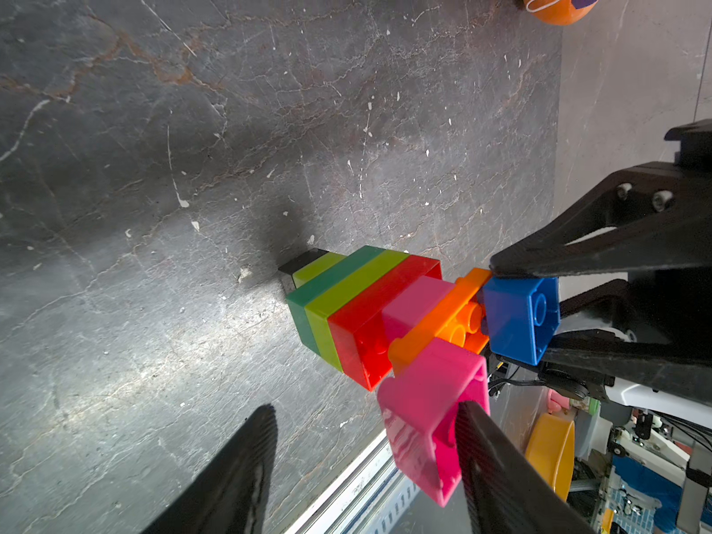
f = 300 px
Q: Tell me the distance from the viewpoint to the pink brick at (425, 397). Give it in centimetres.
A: Approximately 8.5 centimetres.
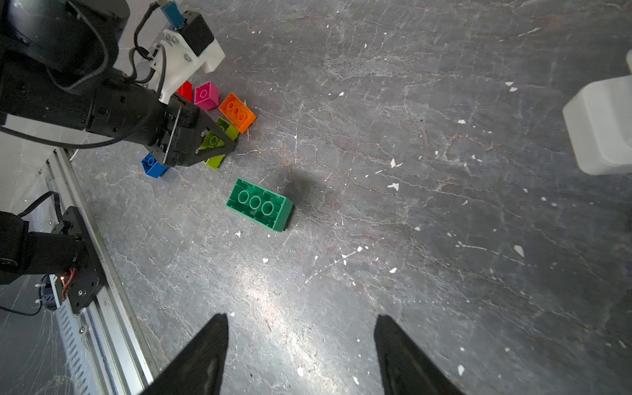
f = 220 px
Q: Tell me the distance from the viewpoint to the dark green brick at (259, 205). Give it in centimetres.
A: Approximately 22.9 centimetres.
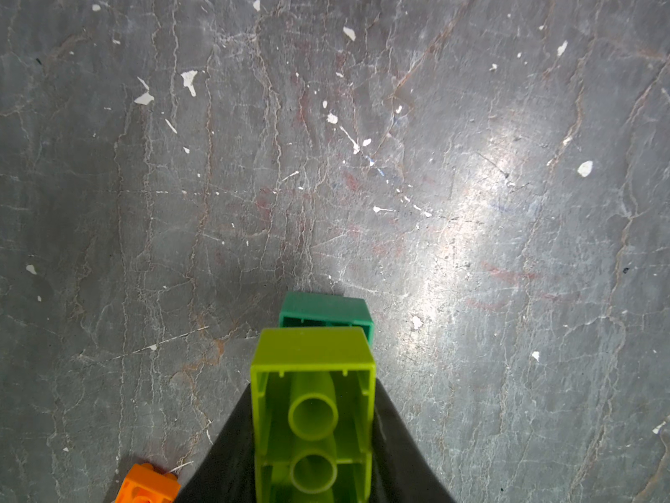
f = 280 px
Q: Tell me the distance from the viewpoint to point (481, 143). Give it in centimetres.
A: Approximately 14.3 centimetres.
